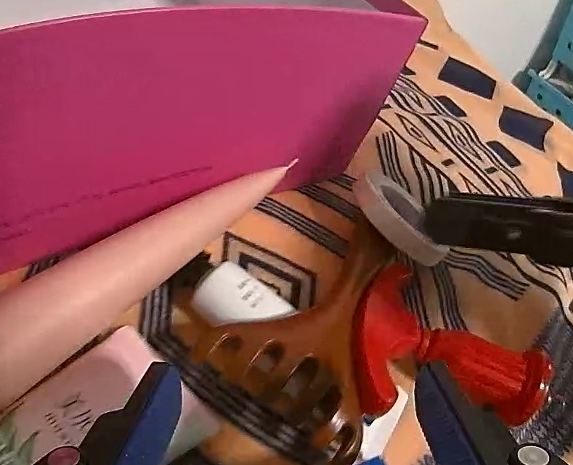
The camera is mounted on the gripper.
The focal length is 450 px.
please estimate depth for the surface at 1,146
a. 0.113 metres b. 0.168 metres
a
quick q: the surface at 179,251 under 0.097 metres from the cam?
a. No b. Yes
a
